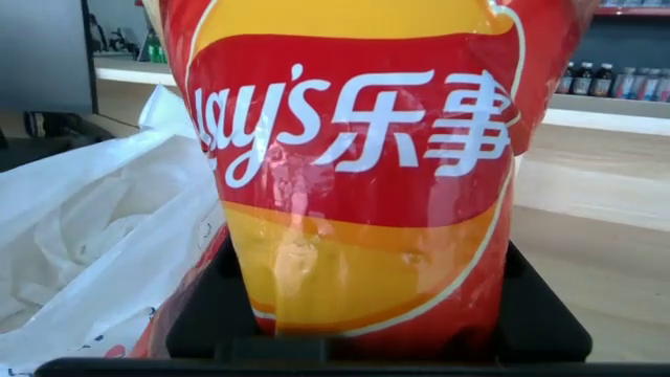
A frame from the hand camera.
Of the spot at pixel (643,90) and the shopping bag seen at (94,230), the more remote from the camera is the spot at pixel (643,90).
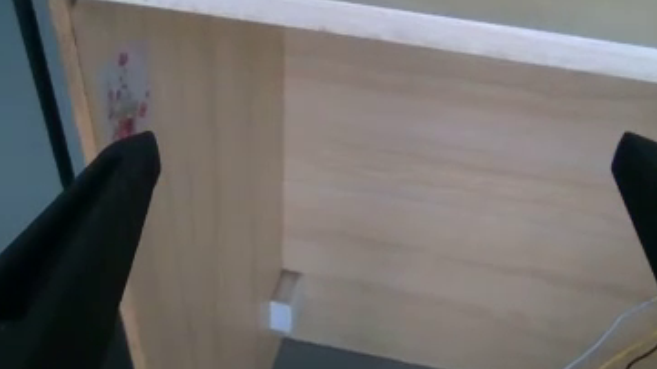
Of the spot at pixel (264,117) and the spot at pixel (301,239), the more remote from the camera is the spot at pixel (301,239).
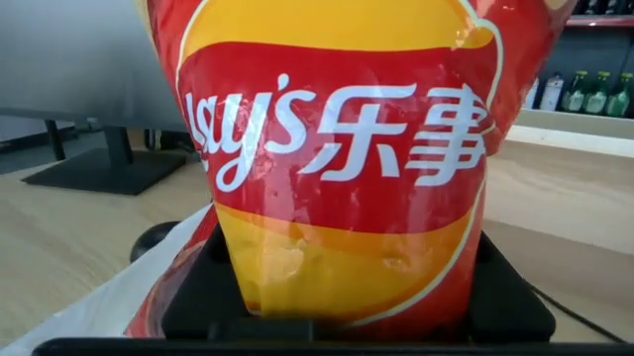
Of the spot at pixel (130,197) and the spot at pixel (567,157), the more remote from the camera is the spot at pixel (130,197).
